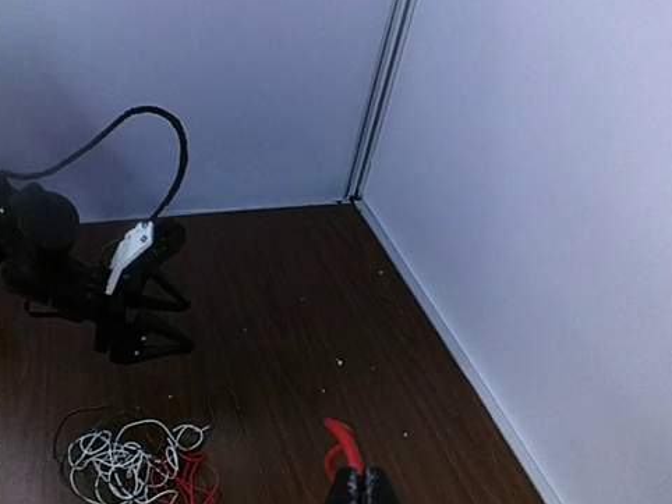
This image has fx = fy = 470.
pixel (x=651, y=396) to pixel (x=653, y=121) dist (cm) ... 29.2
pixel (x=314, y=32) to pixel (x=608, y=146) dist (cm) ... 52.2
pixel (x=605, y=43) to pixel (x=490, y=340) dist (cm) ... 43.8
